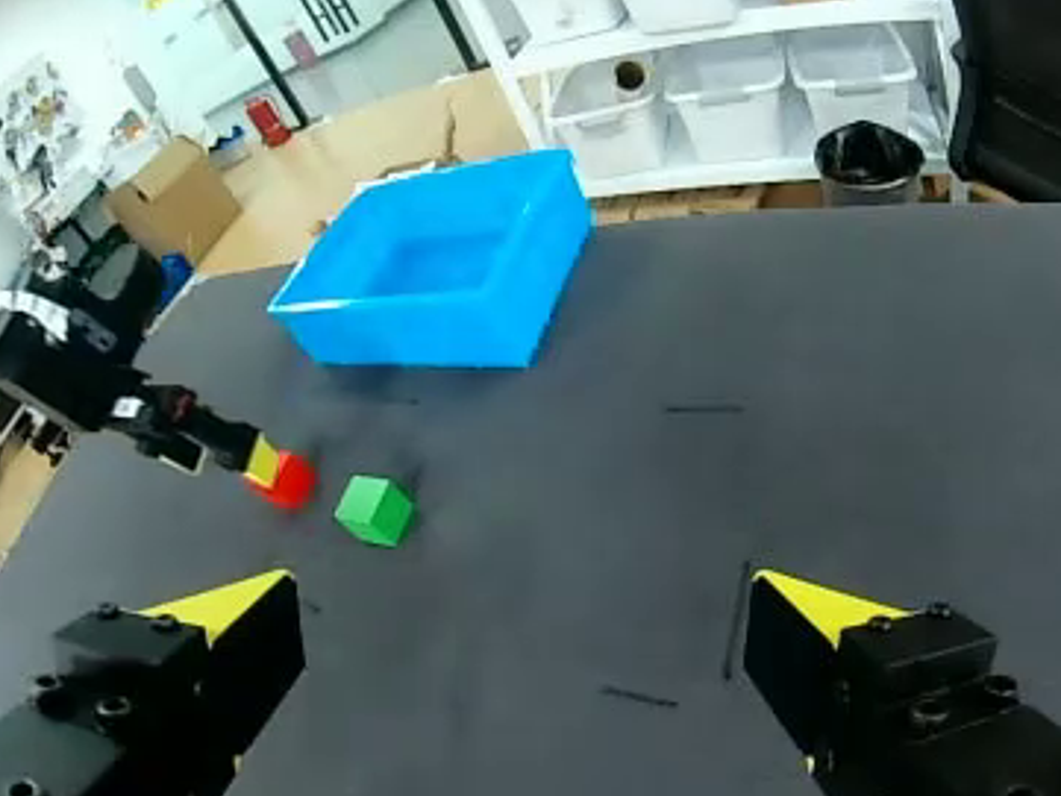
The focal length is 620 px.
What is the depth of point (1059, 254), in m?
0.30
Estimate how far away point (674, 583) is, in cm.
27.8
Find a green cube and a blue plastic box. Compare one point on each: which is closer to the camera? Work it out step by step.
Green cube: pixel (371, 509), depth ≈ 34.2 cm
Blue plastic box: pixel (439, 268), depth ≈ 54.3 cm
Compare the depths: 34.2 < 54.3
Closer to the camera: green cube
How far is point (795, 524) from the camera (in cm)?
27.3
